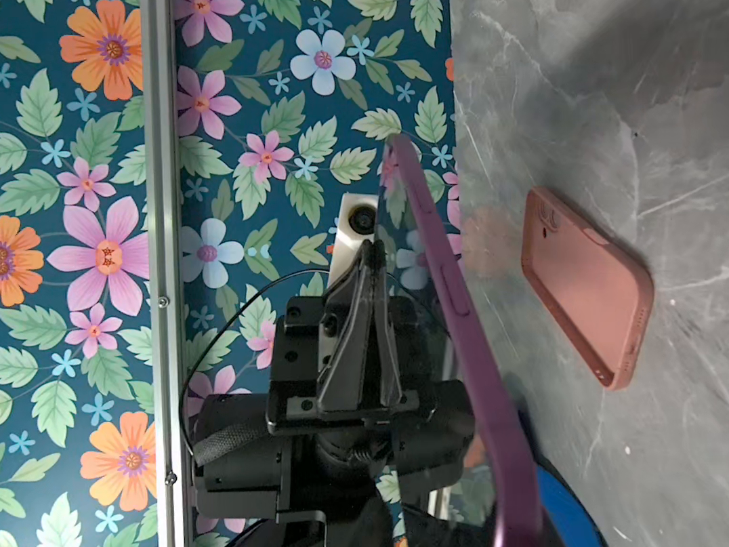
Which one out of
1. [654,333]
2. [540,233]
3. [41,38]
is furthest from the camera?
[41,38]

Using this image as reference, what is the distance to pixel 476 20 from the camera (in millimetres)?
485

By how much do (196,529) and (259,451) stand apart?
1.531 feet

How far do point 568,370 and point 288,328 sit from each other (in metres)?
0.20

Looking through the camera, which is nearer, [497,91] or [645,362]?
[645,362]

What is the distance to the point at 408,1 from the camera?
67.4cm

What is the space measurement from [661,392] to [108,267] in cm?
66.7

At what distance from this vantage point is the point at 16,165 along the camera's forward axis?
2.166 ft

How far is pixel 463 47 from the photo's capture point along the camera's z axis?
54.5 centimetres

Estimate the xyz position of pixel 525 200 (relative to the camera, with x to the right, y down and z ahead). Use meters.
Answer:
(0.141, -0.060, 0.376)

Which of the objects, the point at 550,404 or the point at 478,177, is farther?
the point at 478,177

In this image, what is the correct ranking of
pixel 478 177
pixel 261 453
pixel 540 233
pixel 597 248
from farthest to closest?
pixel 478 177, pixel 540 233, pixel 261 453, pixel 597 248

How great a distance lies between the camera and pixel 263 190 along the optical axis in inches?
26.75

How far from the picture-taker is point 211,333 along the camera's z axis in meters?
0.69

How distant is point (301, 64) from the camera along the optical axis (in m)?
0.67

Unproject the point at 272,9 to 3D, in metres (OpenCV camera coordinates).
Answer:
(-0.124, -0.351, 0.669)

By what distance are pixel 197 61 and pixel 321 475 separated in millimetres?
565

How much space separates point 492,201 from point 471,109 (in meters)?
0.13

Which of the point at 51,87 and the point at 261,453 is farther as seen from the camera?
the point at 51,87

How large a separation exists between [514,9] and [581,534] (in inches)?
15.51

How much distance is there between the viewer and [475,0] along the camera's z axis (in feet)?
1.60

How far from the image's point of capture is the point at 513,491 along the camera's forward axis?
2.96 inches

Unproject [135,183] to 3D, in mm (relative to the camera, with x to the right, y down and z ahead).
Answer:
(-293, -114, 668)
